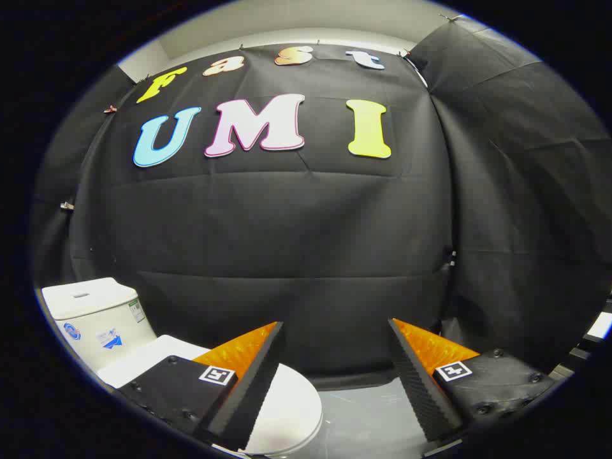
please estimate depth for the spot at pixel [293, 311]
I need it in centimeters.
61.8 centimeters
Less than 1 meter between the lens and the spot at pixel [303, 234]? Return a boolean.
true
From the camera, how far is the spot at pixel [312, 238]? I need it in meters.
0.640 meters
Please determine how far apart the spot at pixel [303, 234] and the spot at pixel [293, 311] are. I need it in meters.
0.281 meters
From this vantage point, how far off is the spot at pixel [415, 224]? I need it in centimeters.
65.1 centimeters
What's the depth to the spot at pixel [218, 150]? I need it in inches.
25.5 inches
